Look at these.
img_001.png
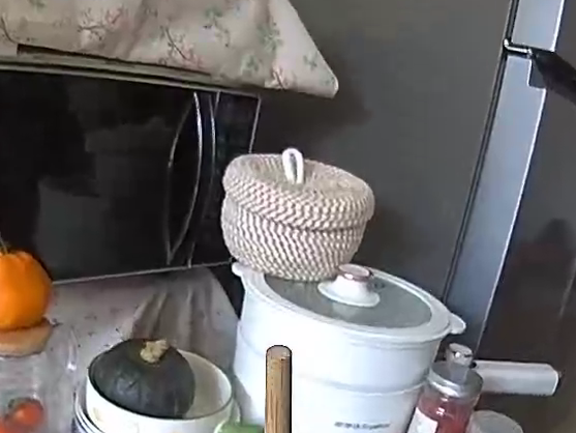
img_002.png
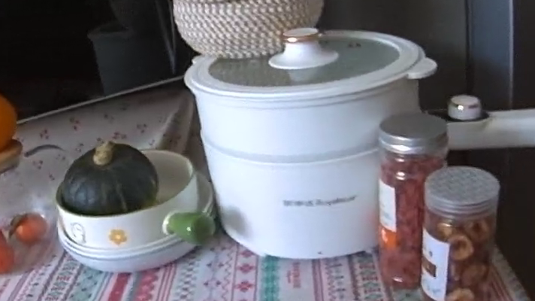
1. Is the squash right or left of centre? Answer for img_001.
left
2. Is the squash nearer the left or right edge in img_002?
left
